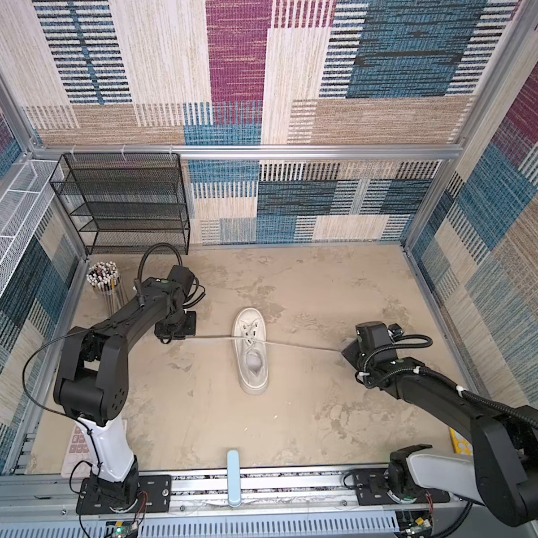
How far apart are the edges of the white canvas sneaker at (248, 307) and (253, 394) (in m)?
0.245
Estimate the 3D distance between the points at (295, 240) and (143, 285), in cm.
72.4
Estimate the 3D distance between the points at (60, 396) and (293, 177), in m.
0.865
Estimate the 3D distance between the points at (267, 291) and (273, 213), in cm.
27.5
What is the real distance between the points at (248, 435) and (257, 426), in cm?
3.3
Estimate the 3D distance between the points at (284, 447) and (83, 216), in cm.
94.2
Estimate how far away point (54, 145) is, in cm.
94.7
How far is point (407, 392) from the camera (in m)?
0.613
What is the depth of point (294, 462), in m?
0.792
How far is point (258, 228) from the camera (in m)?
1.213
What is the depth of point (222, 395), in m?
0.898
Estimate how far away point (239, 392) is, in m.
0.897
